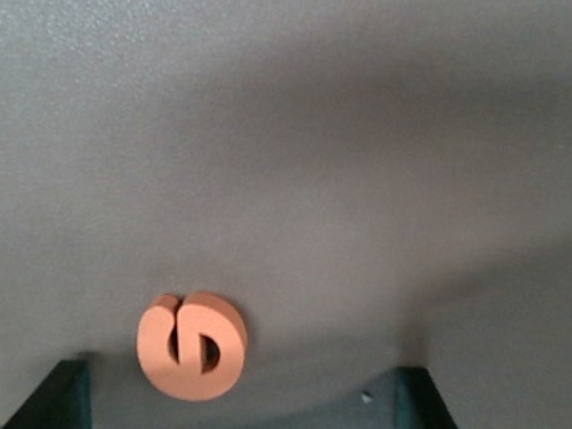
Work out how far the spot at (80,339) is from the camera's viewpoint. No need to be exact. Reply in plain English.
In this image, the depth of the spot at (80,339) is roughly 15 cm.
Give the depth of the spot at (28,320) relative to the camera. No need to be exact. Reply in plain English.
The depth at the spot at (28,320) is 15 cm.
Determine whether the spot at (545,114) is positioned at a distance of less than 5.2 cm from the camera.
no
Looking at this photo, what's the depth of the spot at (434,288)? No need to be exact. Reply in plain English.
The spot at (434,288) sits 14 cm from the camera.
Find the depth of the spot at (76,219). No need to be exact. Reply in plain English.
The spot at (76,219) has a depth from the camera of 14 cm.
